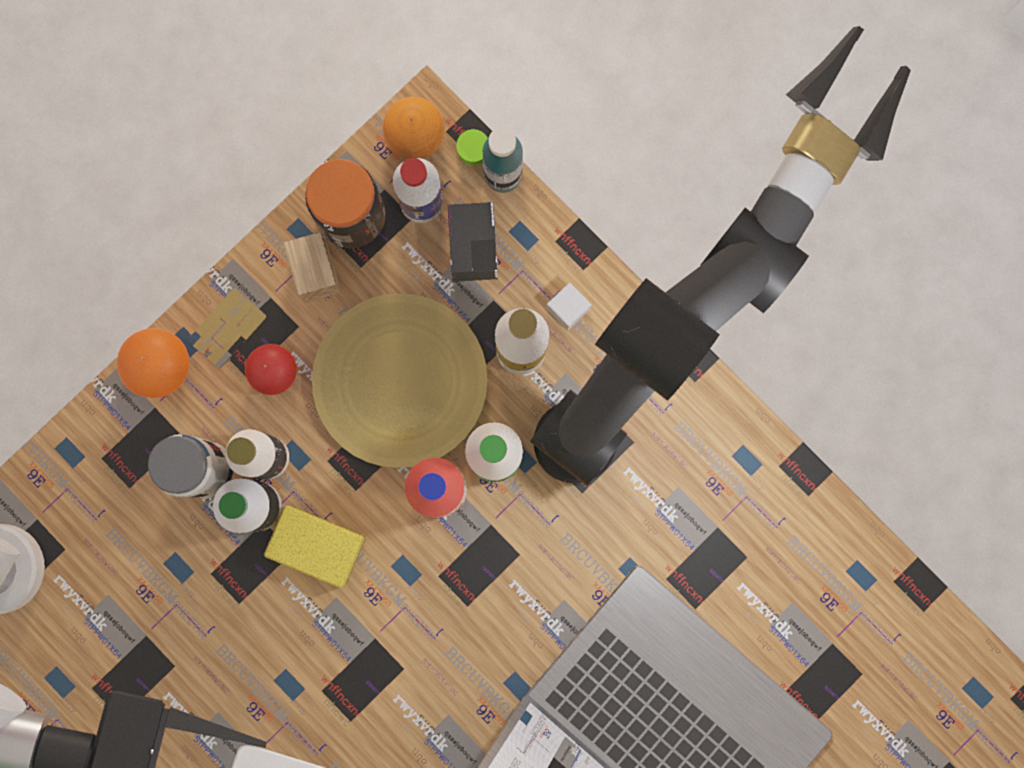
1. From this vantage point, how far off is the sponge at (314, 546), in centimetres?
157
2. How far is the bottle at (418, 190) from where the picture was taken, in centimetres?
153
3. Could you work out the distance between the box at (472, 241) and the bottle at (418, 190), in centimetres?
10
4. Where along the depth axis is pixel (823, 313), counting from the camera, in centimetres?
245
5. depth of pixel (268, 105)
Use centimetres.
249
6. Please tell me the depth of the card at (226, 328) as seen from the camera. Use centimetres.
163
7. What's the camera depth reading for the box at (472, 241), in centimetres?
158
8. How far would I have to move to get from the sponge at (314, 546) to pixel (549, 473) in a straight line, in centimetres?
29
